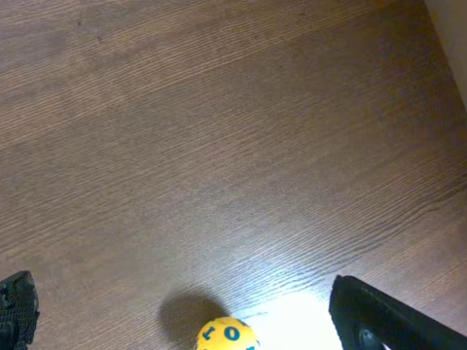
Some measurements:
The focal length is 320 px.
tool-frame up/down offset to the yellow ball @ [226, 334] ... Down by 18 cm.
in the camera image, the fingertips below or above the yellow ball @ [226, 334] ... Above.
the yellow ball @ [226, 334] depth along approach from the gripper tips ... 13 cm.
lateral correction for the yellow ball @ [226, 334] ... Right by 3 cm.
